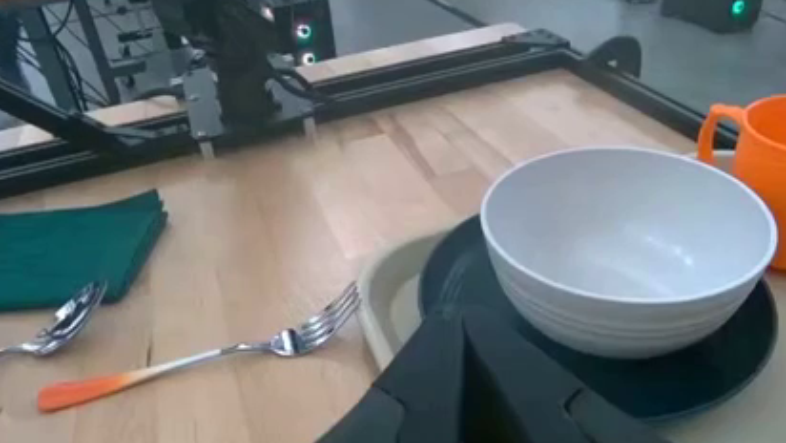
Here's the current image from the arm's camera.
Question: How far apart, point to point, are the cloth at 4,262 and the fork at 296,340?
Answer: Estimated: 272 mm.

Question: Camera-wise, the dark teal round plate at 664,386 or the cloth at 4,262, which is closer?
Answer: The dark teal round plate is the nearer one.

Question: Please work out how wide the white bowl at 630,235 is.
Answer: Around 138 mm across.

